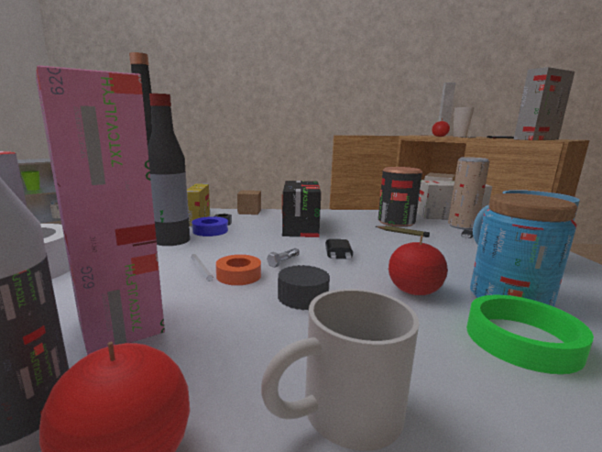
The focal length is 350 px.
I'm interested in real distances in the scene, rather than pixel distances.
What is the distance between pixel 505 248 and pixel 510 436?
19.7cm

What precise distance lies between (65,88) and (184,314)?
8.91 inches

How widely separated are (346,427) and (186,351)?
0.505 ft

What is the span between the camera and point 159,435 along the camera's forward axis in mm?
167

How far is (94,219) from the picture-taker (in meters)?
0.263

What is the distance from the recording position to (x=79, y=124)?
243 mm

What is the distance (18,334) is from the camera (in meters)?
0.179

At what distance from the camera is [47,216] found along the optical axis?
2038 mm

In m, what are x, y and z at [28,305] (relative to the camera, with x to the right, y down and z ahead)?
(-0.150, 0.044, 0.182)

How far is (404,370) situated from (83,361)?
0.179 metres

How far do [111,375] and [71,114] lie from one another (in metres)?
0.182

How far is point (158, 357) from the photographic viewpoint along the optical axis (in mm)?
191

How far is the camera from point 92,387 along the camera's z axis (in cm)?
16.2

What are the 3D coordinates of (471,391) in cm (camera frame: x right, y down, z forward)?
(12.7, 12.5, 26.9)

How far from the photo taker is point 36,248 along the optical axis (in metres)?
0.187

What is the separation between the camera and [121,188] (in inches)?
10.64

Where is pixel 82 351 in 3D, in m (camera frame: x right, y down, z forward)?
(-0.190, 0.109, 0.289)

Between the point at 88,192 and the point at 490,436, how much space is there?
1.070ft
